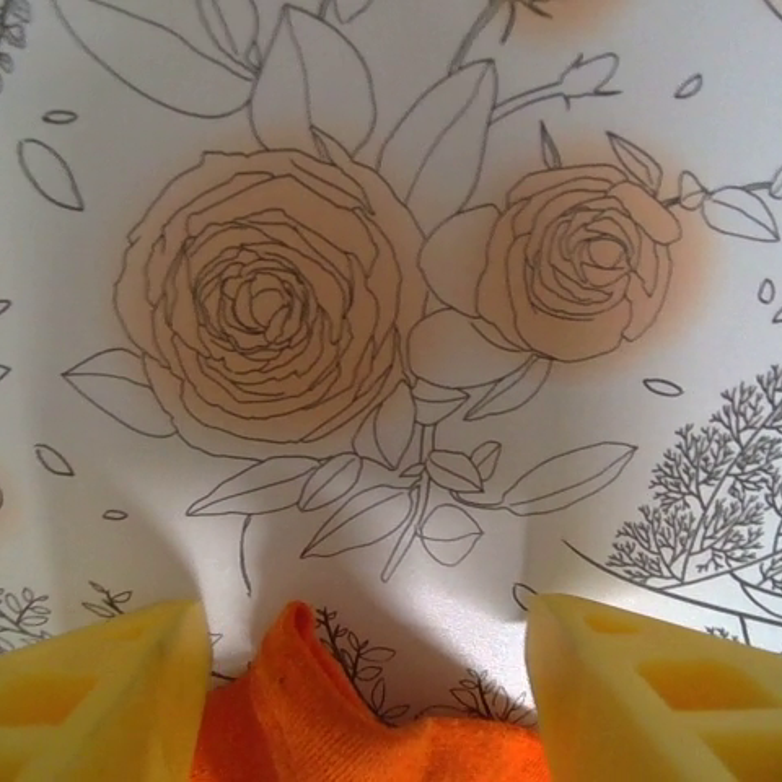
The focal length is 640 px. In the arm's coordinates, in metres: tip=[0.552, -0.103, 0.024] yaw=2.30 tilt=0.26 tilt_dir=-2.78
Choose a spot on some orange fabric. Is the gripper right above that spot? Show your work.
Orange fabric: pixel (289, 724)
Where the gripper would land: (365, 619)
Gap right in the image ≈ -0.012 m
Gap up in the image ≈ -0.015 m
Image right, in the arm's axes = (cos(yaw), sin(yaw)) = (cos(2.30), sin(2.30)) = (-0.666, 0.746)
Image up, in the arm's axes = (-sin(yaw), cos(yaw)) = (-0.746, -0.666)
Move = gap right × image right + gap up × image up = -0.012 × (-0.666, 0.746) + (-0.015) × (-0.746, -0.666) = (0.019, 0.001) m
Goal = tip + move = (0.552, -0.103) + (0.019, 0.001) = (0.571, -0.102) m
Length of the move = √(0.019² + 0.001²) = 0.019 m
Lined up (within 0.02 m)? 0.019 < 0.02, so yes
